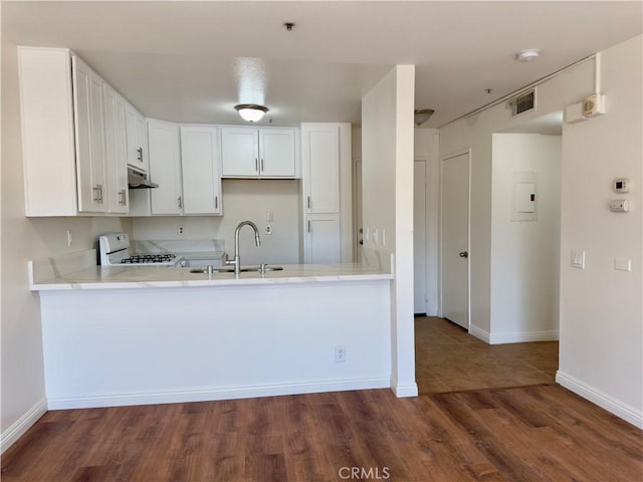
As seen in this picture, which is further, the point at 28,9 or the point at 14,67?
the point at 14,67

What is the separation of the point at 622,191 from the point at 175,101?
139 inches

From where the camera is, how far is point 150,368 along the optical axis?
2.81 metres

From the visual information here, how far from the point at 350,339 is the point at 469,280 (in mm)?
2063

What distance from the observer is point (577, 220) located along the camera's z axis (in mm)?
2881

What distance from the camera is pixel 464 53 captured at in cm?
256

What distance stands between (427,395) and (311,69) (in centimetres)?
251

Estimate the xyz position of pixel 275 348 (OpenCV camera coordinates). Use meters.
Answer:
(-0.34, 0.80, 2.94)

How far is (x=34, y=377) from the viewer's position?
2586mm

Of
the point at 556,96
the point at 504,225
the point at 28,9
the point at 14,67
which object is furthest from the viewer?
the point at 504,225

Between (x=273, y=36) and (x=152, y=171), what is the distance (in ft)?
8.56

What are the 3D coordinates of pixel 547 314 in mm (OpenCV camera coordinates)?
(2377, 778, 4180)

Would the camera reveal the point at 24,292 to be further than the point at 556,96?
No

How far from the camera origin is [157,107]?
12.5 ft

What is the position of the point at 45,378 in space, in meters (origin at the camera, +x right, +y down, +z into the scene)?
(-1.88, 0.94, 2.71)

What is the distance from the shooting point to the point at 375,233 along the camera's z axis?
3.32 m

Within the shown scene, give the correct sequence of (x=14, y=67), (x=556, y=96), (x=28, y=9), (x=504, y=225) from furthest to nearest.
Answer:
1. (x=504, y=225)
2. (x=556, y=96)
3. (x=14, y=67)
4. (x=28, y=9)

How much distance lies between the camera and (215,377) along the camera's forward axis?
9.45 ft

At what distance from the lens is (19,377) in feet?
7.91

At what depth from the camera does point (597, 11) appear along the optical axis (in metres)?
2.04

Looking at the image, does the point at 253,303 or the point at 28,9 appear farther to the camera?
the point at 253,303

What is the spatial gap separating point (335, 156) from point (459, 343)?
2.42 meters

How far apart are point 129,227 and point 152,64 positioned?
256 centimetres
